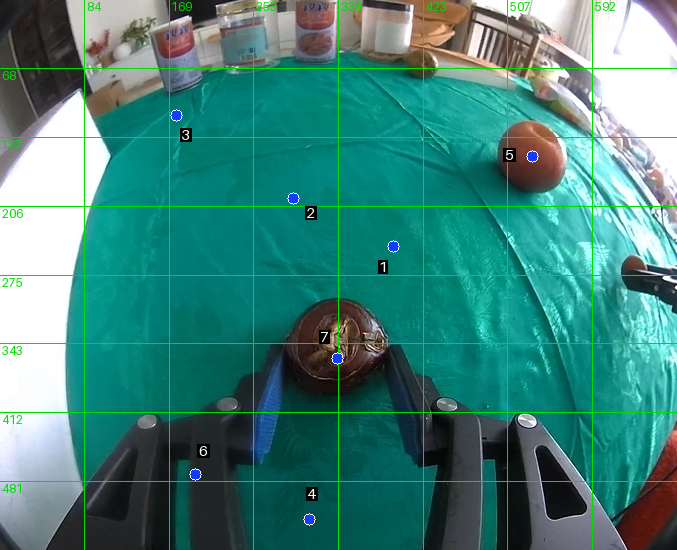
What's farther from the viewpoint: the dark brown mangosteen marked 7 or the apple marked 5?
the apple

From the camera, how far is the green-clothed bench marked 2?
0.179 m

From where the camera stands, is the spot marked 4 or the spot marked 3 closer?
the spot marked 4

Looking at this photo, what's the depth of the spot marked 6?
0.046 m

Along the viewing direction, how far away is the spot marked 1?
0.162 m

